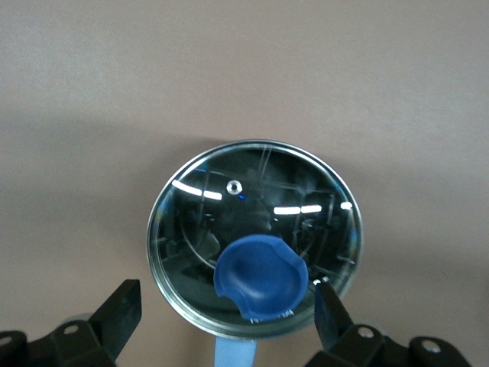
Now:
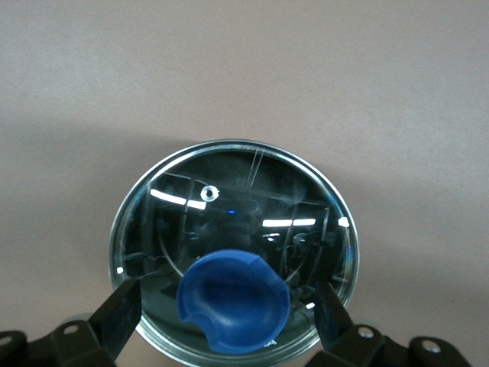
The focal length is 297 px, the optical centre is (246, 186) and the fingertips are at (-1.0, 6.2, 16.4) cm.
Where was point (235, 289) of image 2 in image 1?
[261, 267]
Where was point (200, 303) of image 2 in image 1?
[233, 280]
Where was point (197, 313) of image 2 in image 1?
[230, 289]
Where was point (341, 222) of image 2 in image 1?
[343, 206]
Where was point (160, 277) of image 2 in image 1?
[180, 259]
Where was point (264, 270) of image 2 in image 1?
[286, 250]
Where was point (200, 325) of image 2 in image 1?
[232, 298]
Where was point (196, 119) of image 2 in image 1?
[211, 118]
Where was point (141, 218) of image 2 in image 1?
[175, 210]
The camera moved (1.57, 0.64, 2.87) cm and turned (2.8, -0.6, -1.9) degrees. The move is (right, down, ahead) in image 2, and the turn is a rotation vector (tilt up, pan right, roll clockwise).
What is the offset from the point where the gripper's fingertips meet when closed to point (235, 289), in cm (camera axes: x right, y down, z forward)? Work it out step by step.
In image 1: (261, 267)
Lens distortion: small
With the camera's turn undone = (261, 267) rotated by (-2.8, 0.6, 1.9) degrees = (261, 283)
Shift in x = 261 − 235 = 26 px
Pixels from centre = 261 − 246 = 15 px
Depth = (focal length × move right − pixels from centre × move ahead) ÷ shift = (297 × 1.57 − 15 × 2.87) ÷ 26 = (466.29 − 43.05) ÷ 26 = 423.24 ÷ 26 = 16.3 cm
Right of the camera = (x − centre x) × depth ÷ focal length = (235 − 246) × 16.3 ÷ 297 = -0.6 cm
Down from the camera = (y − centre y) × depth ÷ focal length = (289 − 186) × 16.3 ÷ 297 = 5.7 cm
From the fingertips = (right, down, depth) − fingertips = (-0.6, 5.7, 16.3) − (-1.0, 6.2, 16.4) = (0.4, -0.5, -0.1) cm
Would the fingertips close on that exact spot? yes
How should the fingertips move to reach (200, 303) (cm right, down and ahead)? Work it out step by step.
In image 1: (233, 280)
Lens distortion: small
With the camera's turn undone = (233, 280) rotated by (-2.8, 0.6, 1.9) degrees = (233, 296)
Shift in x = 233 − 200 = 33 px
Pixels from centre = 233 − 246 = -13 px
Depth = (focal length × move right − pixels from centre × move ahead) ÷ shift = (297 × 1.57 − (-13) × 2.87) ÷ 33 = (466.29 − (-37.31)) ÷ 33 = 503.6 ÷ 33 = 15.3 cm
Right of the camera = (x − centre x) × depth ÷ focal length = (200 − 246) × 15.3 ÷ 297 = -2.4 cm
Down from the camera = (y − centre y) × depth ÷ focal length = (303 − 186) × 15.3 ÷ 297 = 6.0 cm
From the fingertips = (right, down, depth) − fingertips = (-2.4, 6.0, 15.3) − (-1.0, 6.2, 16.4) = (-1.4, -0.2, -1.1) cm
Would the fingertips close on that exact spot? yes
